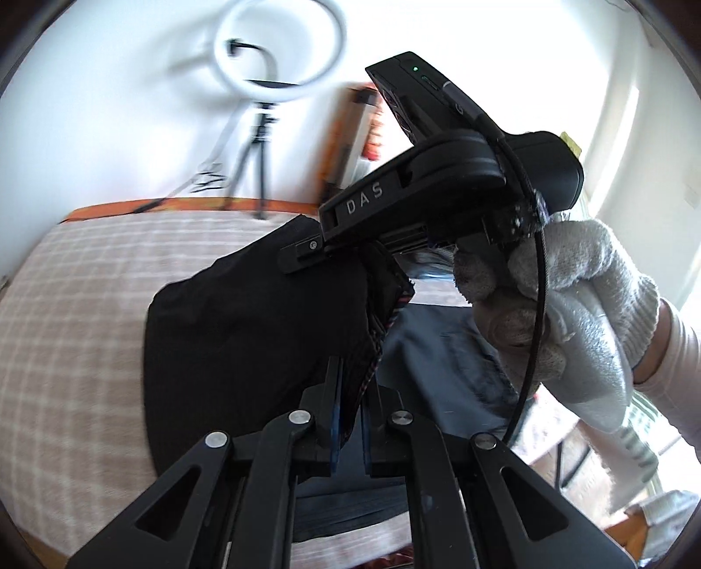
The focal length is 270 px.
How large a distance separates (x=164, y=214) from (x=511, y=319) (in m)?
0.546

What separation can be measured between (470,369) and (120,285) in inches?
18.08

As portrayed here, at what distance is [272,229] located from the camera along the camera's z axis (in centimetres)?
45.7

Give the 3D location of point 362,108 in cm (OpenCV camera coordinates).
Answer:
(2.8, -37.0, 44.0)

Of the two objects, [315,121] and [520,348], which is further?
[315,121]

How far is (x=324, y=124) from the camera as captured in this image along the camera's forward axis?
0.488m

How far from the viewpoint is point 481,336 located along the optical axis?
13.39 inches

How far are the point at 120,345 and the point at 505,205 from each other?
1.110 feet

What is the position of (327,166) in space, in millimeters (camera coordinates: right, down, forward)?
(-47, -281, 538)

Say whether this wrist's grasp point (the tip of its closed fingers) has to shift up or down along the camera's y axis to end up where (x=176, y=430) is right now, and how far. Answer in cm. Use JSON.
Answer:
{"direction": "down", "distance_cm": 7.2}

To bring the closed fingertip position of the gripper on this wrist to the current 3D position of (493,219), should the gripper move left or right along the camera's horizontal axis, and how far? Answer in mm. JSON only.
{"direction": "right", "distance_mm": 68}

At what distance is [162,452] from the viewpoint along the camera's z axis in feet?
0.483

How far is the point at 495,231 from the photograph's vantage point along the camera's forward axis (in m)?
0.110

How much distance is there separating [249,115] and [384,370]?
524 mm

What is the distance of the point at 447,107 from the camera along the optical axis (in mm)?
113

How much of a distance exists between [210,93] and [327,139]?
0.276 metres

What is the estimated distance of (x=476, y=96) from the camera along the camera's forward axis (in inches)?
19.85

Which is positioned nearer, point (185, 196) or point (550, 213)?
point (550, 213)

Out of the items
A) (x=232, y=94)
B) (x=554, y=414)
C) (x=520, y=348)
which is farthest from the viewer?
(x=232, y=94)

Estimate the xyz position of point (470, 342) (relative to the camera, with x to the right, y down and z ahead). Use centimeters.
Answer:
(16.1, 6.2, 32.7)

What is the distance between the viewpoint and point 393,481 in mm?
180

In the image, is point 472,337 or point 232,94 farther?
point 232,94

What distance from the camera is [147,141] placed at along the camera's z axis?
14.41 inches

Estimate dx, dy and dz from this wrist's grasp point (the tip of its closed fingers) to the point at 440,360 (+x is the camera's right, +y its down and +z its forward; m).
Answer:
(0.107, 0.041, 0.164)

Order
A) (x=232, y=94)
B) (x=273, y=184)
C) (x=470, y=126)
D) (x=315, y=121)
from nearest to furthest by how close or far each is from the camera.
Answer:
(x=470, y=126), (x=232, y=94), (x=315, y=121), (x=273, y=184)

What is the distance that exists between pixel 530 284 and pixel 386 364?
18.2 centimetres

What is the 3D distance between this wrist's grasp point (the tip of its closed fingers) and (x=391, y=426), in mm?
59
